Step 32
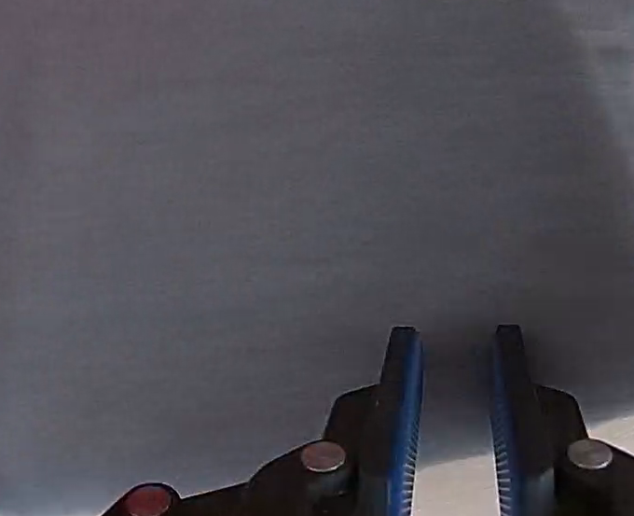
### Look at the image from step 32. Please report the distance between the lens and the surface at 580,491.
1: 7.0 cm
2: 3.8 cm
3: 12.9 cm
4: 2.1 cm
1: 7.0 cm

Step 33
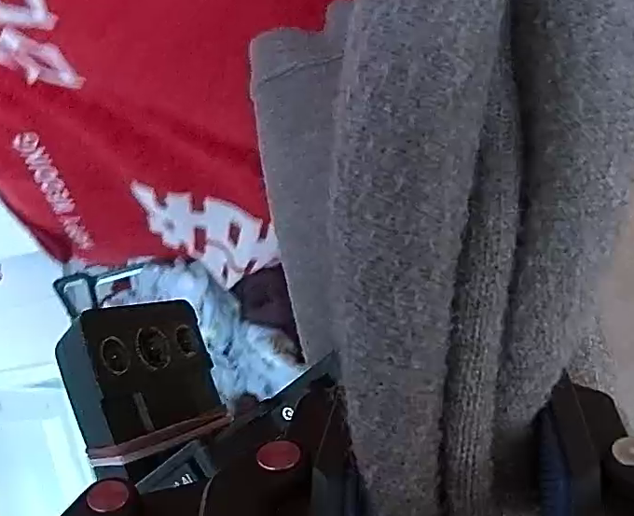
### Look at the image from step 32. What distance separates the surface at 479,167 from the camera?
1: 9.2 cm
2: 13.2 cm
2: 13.2 cm

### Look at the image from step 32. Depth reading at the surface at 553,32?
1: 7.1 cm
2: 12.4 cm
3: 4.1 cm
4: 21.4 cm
2: 12.4 cm

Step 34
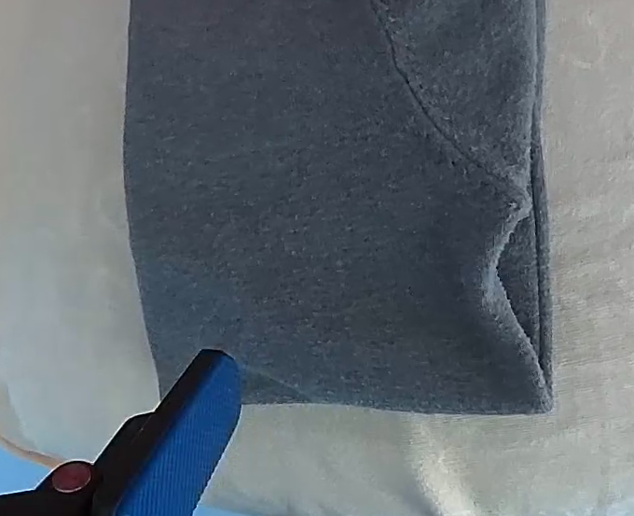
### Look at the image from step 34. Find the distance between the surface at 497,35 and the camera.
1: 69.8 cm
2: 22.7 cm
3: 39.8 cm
2: 22.7 cm

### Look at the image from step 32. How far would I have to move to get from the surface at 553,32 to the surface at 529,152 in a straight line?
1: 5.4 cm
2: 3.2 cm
2: 3.2 cm

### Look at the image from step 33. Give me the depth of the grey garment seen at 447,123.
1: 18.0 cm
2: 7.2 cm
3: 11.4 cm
2: 7.2 cm

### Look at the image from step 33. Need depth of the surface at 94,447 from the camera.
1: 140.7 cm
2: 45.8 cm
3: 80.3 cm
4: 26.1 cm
4: 26.1 cm

